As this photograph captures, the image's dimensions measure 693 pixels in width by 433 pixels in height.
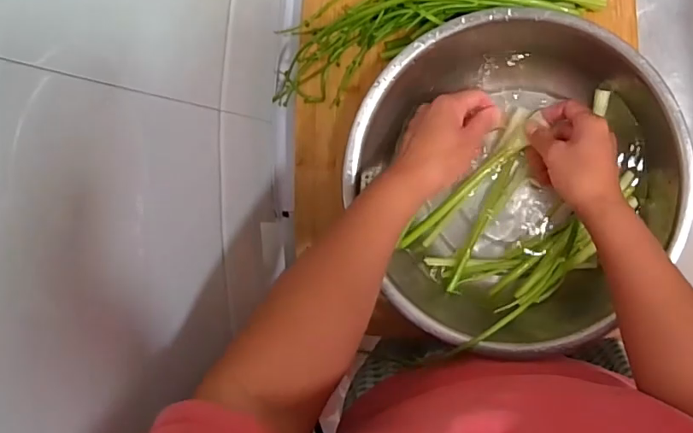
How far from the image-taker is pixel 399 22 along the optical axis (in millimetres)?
480

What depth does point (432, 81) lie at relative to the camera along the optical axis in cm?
47.8

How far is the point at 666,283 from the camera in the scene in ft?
1.039

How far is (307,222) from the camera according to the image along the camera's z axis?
56.9cm

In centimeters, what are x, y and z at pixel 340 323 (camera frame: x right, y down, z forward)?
(-0.7, 7.5, 37.0)

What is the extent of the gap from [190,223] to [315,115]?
193 mm

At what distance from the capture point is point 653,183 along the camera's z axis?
1.382ft

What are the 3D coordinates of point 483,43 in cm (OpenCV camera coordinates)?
(12.3, -15.9, 45.3)

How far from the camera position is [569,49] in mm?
443

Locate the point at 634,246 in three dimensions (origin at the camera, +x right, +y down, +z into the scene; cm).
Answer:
(20.6, 2.7, 34.1)

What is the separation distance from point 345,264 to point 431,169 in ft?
0.371

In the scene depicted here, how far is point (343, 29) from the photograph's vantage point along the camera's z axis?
0.520 m

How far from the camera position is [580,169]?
38.6 cm

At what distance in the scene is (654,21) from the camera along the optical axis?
0.628 meters
